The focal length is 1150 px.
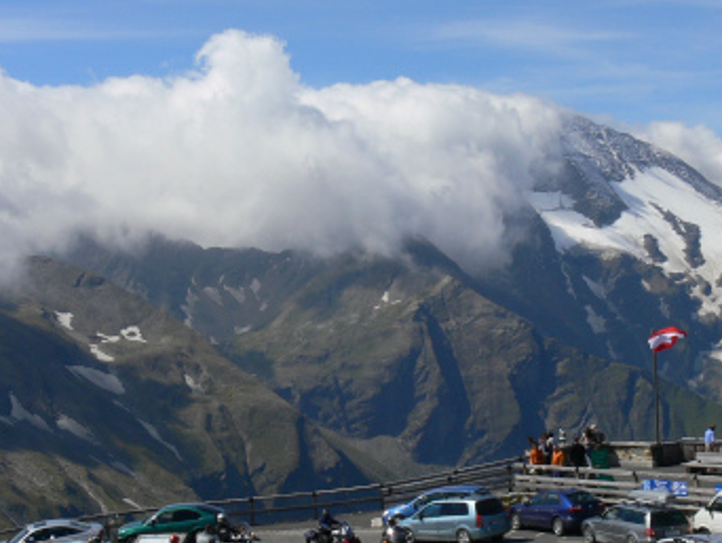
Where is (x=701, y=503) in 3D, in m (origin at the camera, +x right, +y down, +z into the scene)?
(11.53, 7.87, 38.54)

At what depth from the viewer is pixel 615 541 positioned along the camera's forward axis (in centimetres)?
3532

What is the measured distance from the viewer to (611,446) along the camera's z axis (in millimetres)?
48753

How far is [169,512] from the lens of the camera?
136ft

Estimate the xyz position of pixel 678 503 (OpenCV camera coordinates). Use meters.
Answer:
(10.96, 8.03, 39.30)

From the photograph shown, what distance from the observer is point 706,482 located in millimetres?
40417

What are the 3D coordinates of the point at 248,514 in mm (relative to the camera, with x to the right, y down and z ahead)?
(-4410, 9512, 44740)

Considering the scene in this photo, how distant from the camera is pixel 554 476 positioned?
46.4 metres

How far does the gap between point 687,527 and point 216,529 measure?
14.8 meters

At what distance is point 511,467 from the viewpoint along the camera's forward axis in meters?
48.3

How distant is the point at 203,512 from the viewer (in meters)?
41.7

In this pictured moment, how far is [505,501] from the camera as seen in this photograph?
145 ft

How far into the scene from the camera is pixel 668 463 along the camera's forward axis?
155 ft

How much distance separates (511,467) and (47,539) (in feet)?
62.7
